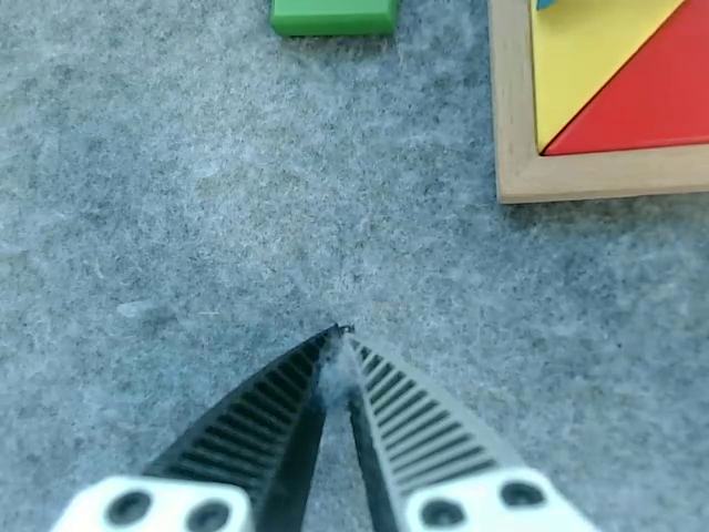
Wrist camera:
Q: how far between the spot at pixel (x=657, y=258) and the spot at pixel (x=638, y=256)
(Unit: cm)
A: 0.4 cm
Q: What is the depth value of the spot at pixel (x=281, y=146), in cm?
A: 14.7 cm
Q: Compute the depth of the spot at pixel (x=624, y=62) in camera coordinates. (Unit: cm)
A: 12.1 cm
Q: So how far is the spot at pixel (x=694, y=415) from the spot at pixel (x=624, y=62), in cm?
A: 8.6 cm
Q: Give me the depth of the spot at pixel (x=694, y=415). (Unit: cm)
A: 12.0 cm
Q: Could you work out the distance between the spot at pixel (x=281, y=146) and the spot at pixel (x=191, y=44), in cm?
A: 4.6 cm
